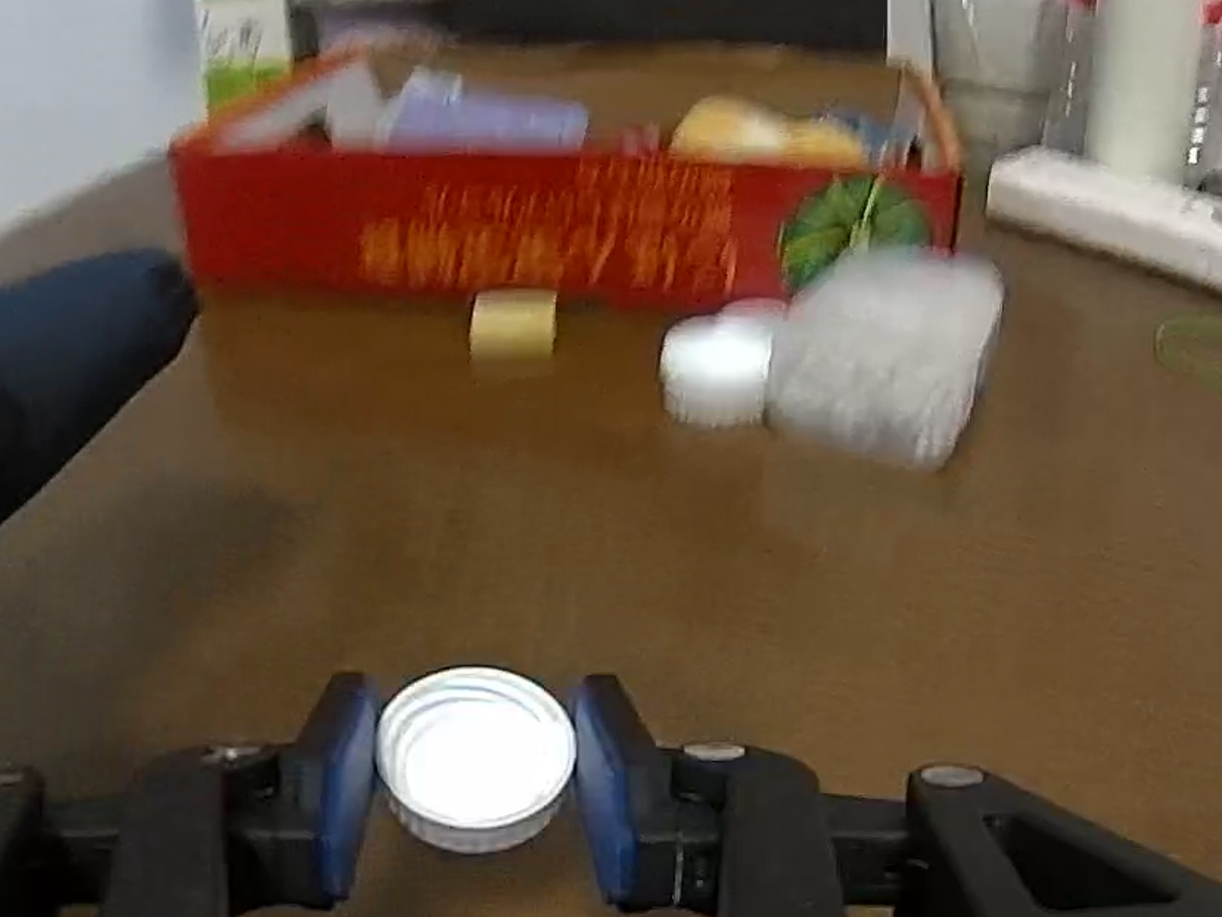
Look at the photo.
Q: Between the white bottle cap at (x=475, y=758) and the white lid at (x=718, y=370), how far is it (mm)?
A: 261 millimetres
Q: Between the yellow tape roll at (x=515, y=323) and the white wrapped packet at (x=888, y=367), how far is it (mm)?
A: 146 millimetres
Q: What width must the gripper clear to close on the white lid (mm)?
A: 37 millimetres
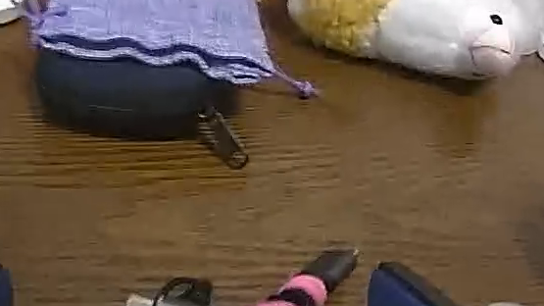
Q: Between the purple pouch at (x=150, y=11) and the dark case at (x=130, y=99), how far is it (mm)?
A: 44 millimetres
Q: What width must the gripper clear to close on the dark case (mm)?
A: 31 millimetres
